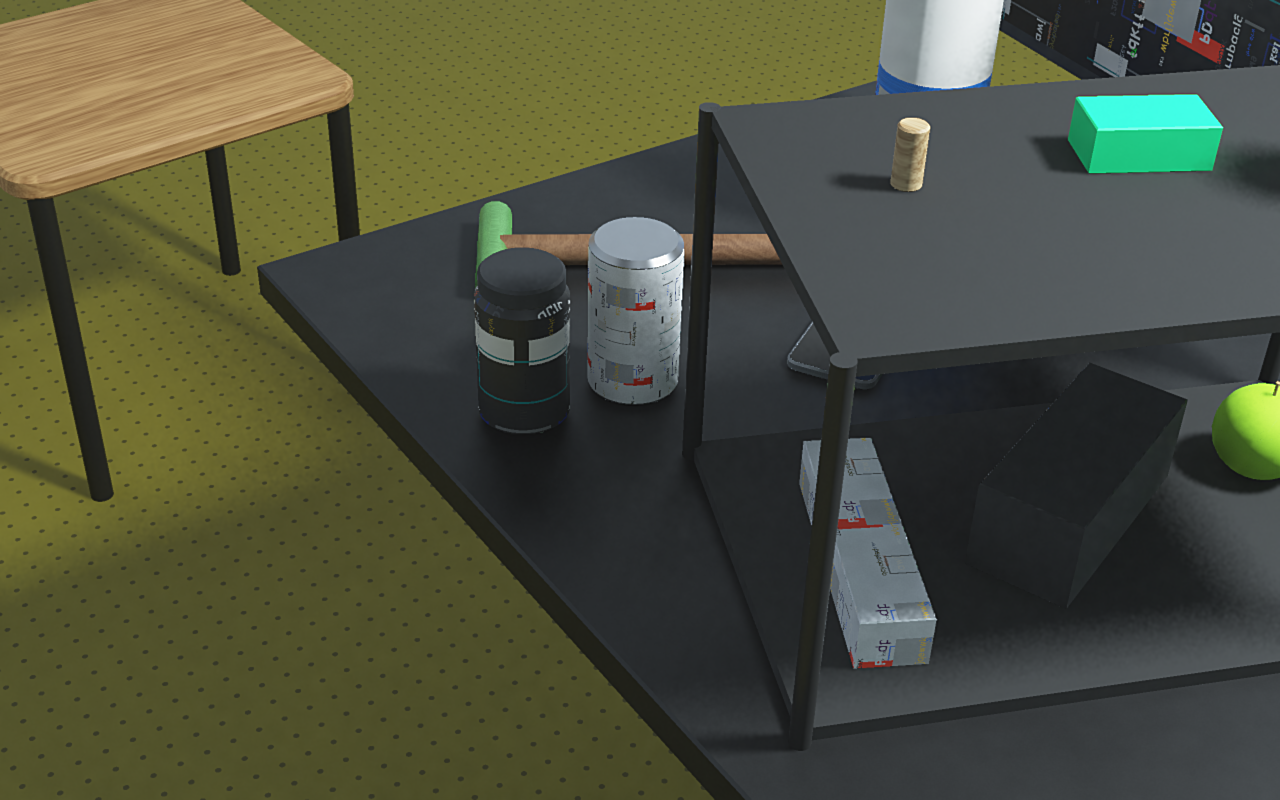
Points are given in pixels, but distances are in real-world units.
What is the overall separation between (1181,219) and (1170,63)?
407 millimetres

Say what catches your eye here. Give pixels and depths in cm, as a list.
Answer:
- box [873,565]: 101.6 cm
- cylinder [910,154]: 92.6 cm

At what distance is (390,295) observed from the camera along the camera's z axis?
132.9cm

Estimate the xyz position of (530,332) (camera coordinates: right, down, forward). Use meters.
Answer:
(-0.073, -0.045, 1.131)

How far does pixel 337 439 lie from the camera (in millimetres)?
2246

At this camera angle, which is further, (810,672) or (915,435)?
(915,435)

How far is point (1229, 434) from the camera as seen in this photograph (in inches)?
44.39

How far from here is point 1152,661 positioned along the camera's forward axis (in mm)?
1009

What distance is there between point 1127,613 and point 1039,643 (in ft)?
0.214

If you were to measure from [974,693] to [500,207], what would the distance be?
60.7 cm

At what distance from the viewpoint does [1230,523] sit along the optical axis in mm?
1113

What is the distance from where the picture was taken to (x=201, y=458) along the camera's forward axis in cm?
220.7

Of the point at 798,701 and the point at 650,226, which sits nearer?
the point at 798,701

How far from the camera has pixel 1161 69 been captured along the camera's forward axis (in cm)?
129.4

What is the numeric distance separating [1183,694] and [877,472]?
22.8 cm

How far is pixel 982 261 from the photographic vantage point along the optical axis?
0.884 metres

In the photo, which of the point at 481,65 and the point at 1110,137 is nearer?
the point at 1110,137

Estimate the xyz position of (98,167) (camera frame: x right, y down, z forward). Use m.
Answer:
(-0.604, -0.259, 1.896)
